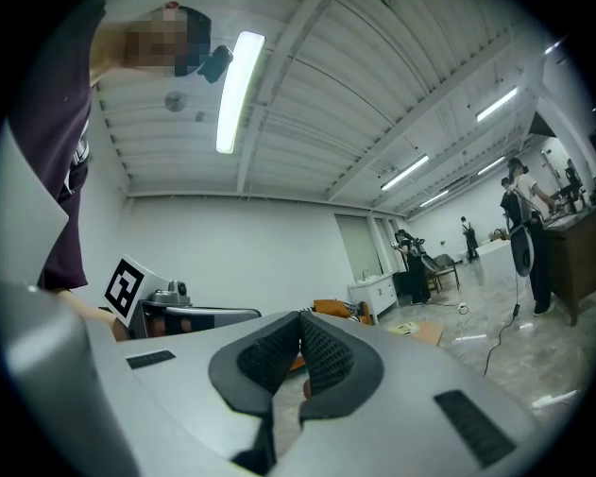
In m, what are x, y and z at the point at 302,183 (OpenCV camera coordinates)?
(0.094, -1.124, 2.824)

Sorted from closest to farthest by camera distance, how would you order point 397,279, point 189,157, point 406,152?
point 189,157 → point 406,152 → point 397,279

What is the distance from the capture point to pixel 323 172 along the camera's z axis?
261.6 cm

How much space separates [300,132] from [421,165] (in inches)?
131.45

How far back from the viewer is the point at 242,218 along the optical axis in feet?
7.997

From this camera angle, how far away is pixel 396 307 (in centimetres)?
267.8

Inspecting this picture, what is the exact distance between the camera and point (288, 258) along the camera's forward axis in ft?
8.261

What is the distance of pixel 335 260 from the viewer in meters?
2.975

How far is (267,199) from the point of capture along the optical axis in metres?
2.833

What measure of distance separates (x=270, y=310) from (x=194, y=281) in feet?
3.948

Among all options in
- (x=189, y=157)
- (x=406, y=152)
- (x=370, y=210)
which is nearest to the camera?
(x=189, y=157)

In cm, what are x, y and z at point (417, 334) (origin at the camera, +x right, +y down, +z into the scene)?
(88.9, 72.1, 74.7)

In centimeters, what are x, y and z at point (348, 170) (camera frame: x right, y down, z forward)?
(100.7, -138.7, 265.6)

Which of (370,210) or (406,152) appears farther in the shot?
(370,210)

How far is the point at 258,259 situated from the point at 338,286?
5.456 feet

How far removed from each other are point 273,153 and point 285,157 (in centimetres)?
21.8

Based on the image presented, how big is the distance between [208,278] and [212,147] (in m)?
1.837

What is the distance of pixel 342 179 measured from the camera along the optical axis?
2.829m

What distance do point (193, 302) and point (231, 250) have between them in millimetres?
950

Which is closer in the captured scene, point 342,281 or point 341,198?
point 342,281

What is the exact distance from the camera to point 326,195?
330.5 cm

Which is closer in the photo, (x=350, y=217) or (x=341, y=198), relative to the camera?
(x=341, y=198)

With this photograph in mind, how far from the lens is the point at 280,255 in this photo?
2473 mm
